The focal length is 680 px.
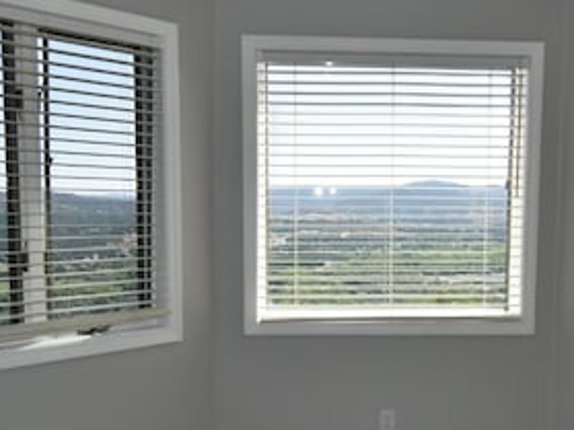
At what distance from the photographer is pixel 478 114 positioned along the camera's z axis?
3.16 meters

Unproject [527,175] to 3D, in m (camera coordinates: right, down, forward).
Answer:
(1.14, -0.18, 3.13)

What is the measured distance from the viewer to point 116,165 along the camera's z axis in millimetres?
2993

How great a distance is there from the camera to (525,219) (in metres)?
3.12

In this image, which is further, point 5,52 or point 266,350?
point 266,350

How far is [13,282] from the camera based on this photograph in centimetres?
272

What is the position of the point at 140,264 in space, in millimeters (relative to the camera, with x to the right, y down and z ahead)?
(-630, 227, 3089)

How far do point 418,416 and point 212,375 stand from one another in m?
1.01

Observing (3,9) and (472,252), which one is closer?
(3,9)

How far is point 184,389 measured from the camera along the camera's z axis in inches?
123

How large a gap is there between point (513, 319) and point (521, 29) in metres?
1.35

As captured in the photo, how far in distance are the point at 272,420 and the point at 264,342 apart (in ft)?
1.26

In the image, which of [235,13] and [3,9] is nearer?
[3,9]

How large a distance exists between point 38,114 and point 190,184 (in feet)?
2.22

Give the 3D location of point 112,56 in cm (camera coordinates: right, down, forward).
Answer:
(-70, -63, 298)

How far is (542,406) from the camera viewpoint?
3.15 meters

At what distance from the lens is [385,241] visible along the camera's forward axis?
3205 mm

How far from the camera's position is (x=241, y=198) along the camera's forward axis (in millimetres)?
3213

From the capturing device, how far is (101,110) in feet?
9.69

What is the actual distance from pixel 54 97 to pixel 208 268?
3.14ft

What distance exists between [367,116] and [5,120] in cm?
148
